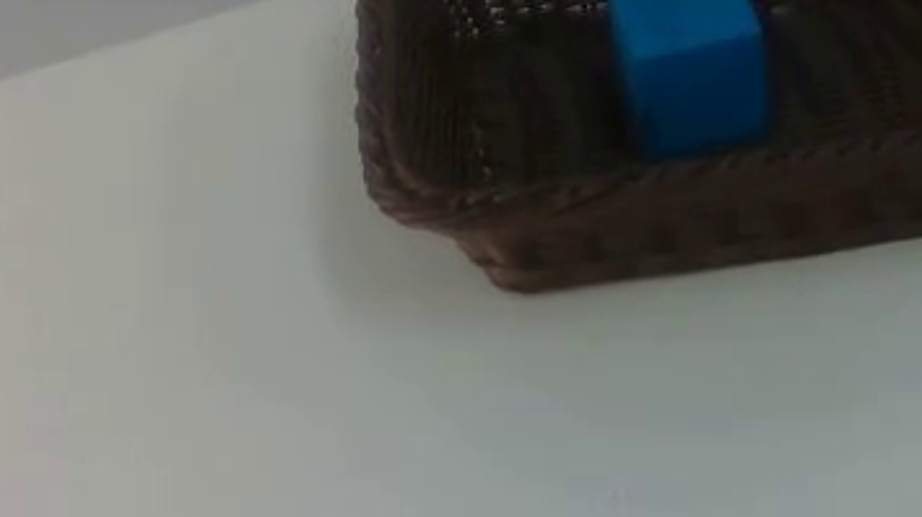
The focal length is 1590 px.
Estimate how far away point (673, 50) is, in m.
0.583
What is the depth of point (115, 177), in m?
0.665
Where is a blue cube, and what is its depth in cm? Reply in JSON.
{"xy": [686, 22], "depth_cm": 59.2}
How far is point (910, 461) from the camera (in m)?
0.535
